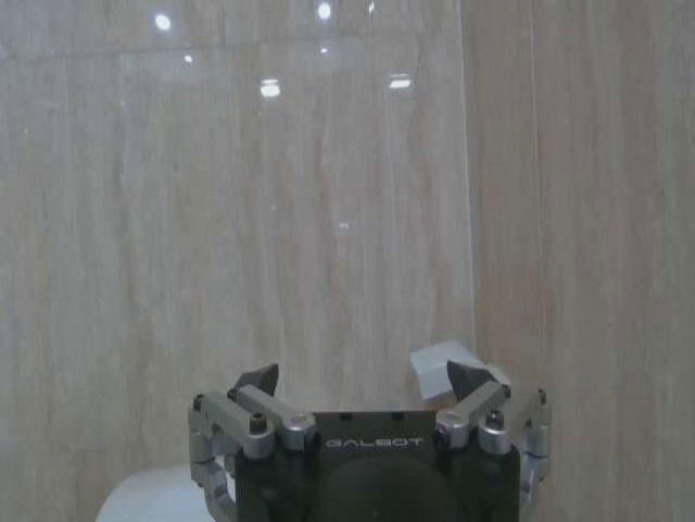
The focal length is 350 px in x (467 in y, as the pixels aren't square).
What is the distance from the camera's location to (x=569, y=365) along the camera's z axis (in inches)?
16.54

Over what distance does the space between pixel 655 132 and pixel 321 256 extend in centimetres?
52.3

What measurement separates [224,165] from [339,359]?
370 mm

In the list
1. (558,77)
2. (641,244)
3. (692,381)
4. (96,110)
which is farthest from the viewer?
(96,110)

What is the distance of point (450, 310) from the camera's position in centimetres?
71.1

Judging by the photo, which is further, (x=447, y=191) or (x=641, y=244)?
(x=447, y=191)

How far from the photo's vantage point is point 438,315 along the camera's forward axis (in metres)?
0.711

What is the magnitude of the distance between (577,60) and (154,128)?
707 millimetres

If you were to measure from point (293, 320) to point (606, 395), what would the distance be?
0.516 meters

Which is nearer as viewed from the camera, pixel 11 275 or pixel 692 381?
pixel 692 381

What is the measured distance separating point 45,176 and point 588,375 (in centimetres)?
94.7

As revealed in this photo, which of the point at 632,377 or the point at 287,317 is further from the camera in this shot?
the point at 287,317

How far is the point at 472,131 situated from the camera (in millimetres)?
667

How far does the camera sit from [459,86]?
69.5 centimetres

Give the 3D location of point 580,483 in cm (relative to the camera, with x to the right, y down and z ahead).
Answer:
(27.7, 19.2, 41.3)

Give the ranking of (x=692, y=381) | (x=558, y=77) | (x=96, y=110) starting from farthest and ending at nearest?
(x=96, y=110) → (x=558, y=77) → (x=692, y=381)

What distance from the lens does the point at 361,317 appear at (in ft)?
2.333

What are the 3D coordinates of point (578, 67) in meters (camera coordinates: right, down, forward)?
(0.255, -0.166, 0.383)

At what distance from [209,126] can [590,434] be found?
71.7cm

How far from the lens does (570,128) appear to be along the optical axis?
0.398 m

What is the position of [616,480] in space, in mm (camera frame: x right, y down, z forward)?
(276, 163, 355)

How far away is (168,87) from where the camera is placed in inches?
27.03

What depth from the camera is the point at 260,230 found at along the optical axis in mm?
702
